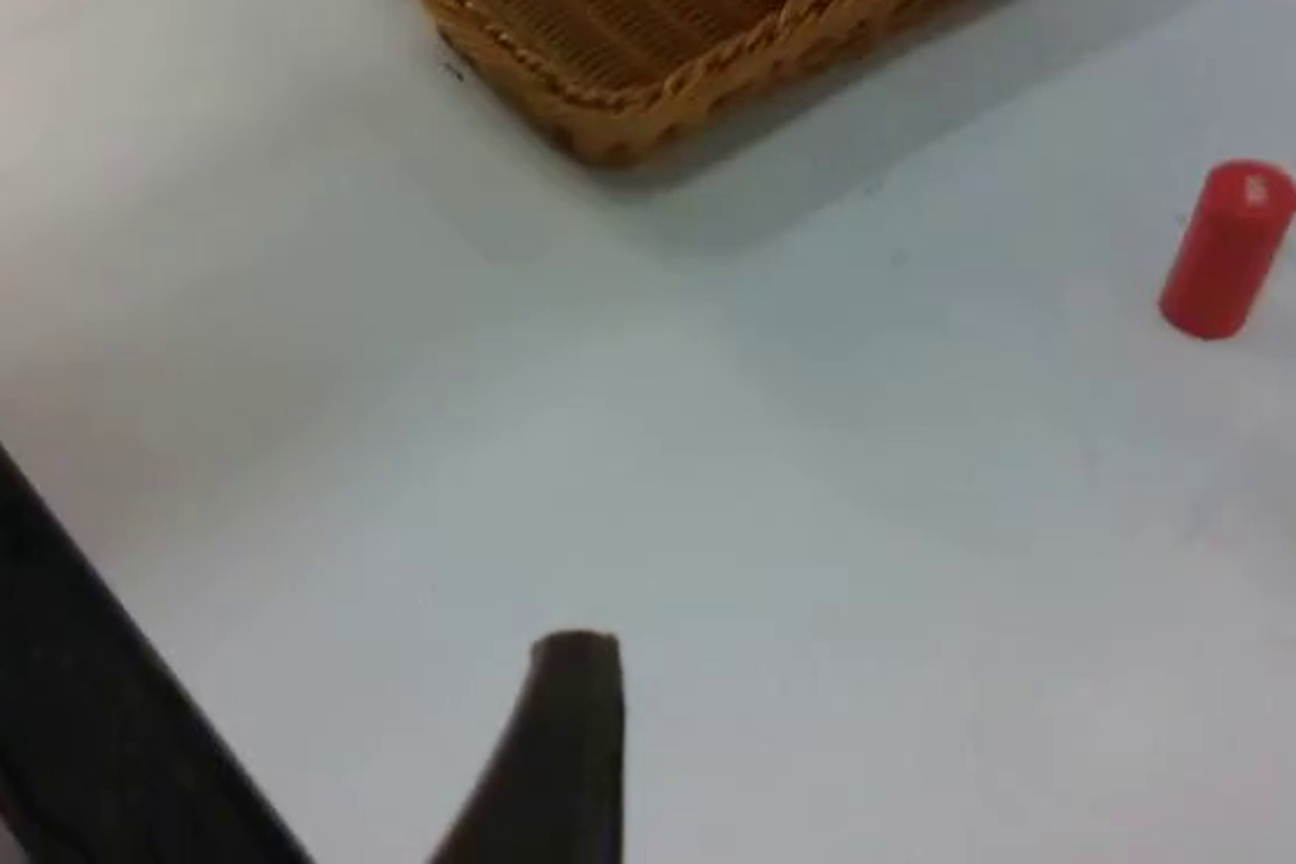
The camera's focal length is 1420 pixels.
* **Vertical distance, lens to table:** 38.7 centimetres
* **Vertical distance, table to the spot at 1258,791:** 0.0 centimetres
